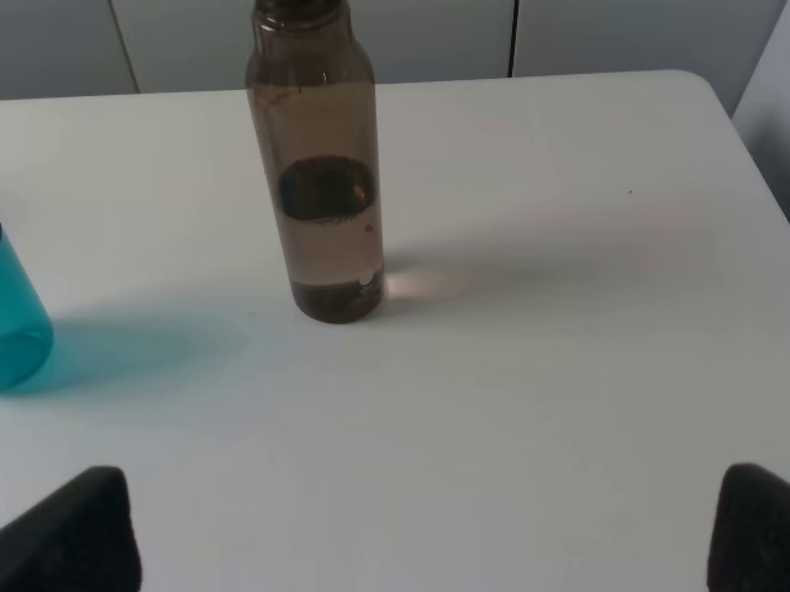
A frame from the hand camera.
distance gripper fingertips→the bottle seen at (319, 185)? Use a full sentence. The separation between the fingertips and the bottle seen at (319, 185) measures 299 mm.
